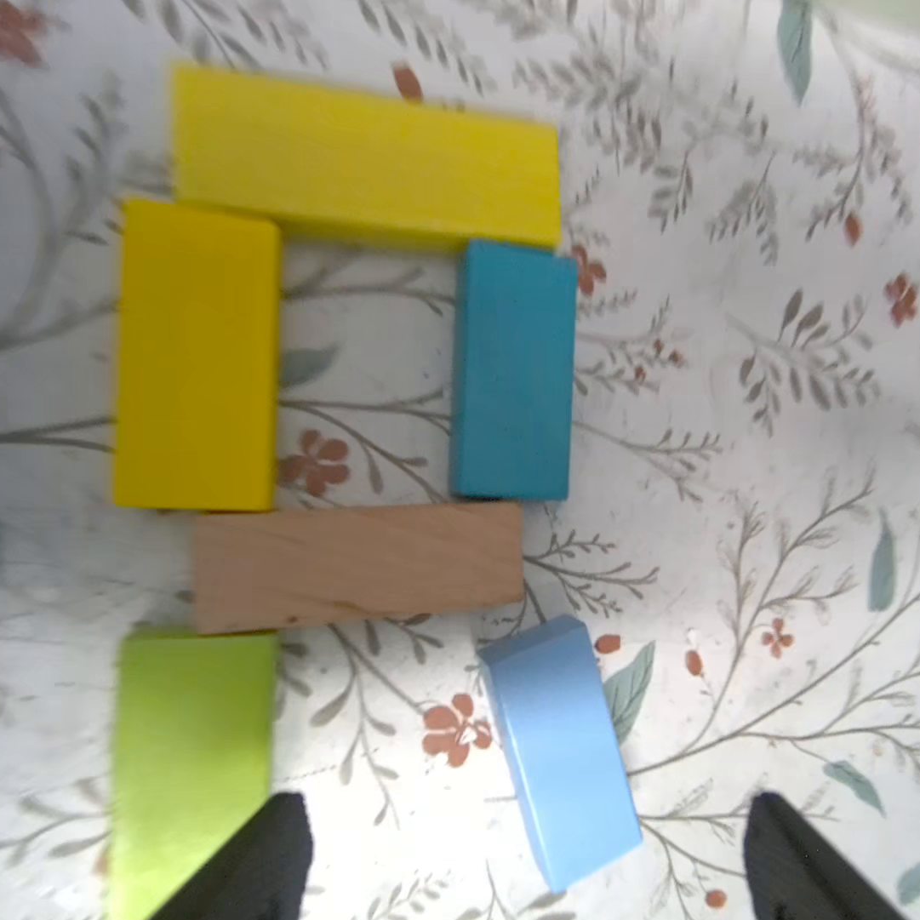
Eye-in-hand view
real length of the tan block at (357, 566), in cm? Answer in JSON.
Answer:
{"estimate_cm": 7.4}
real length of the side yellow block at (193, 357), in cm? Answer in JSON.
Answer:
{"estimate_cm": 6.0}
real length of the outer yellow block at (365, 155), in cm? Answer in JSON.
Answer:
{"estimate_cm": 8.8}
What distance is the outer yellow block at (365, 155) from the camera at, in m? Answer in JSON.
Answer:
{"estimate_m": 0.133}
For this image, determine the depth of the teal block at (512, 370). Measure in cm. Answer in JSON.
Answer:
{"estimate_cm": 14.5}
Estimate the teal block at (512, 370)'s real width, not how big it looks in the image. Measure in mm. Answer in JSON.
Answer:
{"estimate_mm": 31}
